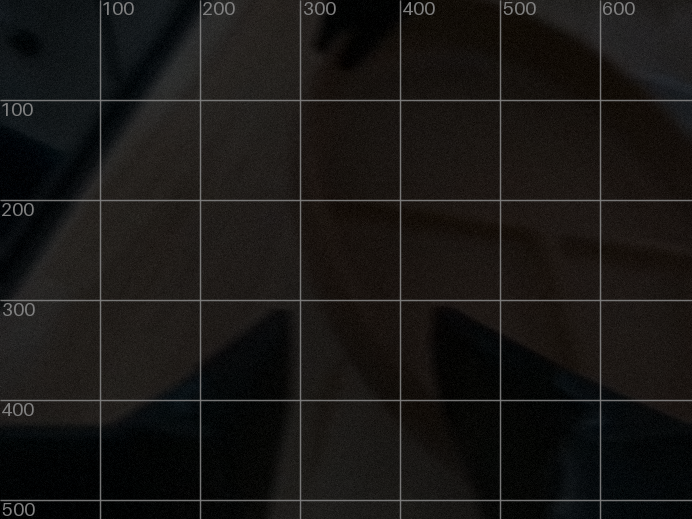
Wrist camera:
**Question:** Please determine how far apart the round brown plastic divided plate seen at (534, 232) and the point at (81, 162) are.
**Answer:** 8.0 inches

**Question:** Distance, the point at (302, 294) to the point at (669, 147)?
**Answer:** 6.3 inches

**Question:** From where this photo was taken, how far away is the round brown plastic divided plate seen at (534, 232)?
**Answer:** 6.4 inches

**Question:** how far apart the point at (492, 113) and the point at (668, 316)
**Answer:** 3.8 inches

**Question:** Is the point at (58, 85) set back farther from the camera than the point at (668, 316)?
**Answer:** Yes

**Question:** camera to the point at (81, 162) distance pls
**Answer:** 8.6 inches

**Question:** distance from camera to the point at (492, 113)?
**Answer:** 7.3 inches

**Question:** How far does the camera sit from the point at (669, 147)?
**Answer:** 7.7 inches

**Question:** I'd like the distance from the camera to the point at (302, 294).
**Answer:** 7.7 inches

